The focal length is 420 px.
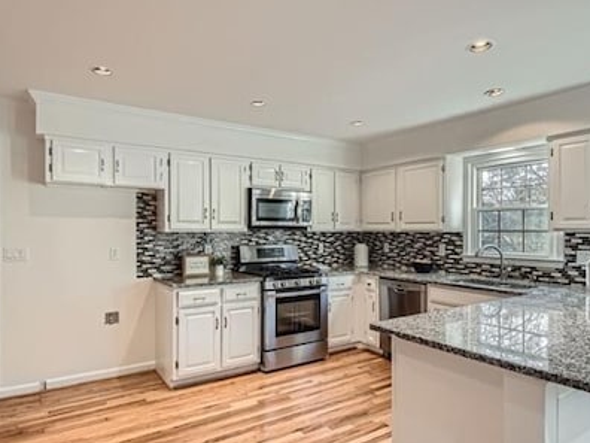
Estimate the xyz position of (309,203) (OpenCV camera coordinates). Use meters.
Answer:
(0.16, -0.20, 4.76)

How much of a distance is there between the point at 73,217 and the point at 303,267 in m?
2.35

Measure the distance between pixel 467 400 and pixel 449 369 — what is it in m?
0.14

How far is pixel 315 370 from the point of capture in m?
4.00

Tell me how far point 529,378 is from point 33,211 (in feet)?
12.3

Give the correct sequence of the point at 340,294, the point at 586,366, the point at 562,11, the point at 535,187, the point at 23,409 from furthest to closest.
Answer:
the point at 340,294, the point at 535,187, the point at 23,409, the point at 562,11, the point at 586,366

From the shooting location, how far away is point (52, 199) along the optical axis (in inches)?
142

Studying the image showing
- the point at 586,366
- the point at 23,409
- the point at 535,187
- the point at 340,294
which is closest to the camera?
the point at 586,366

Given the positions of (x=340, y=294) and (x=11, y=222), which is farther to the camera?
(x=340, y=294)

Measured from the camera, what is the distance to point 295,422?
2.91m

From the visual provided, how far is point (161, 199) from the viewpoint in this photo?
13.0 feet

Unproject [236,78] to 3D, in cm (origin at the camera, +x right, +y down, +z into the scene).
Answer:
(-41, -100, 294)

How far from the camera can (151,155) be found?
3.77 metres

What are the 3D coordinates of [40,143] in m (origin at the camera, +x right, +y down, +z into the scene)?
(-2.15, -0.65, 3.56)

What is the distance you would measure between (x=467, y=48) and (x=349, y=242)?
327 cm

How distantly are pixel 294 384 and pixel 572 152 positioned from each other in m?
2.95

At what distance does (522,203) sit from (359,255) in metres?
1.93

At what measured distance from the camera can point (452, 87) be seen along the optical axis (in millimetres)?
3104

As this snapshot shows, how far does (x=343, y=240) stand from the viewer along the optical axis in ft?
17.7

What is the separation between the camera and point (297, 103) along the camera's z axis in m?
3.52

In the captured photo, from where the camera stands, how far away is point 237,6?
2.02 metres

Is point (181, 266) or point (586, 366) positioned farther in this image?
point (181, 266)

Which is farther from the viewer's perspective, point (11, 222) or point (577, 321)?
point (11, 222)
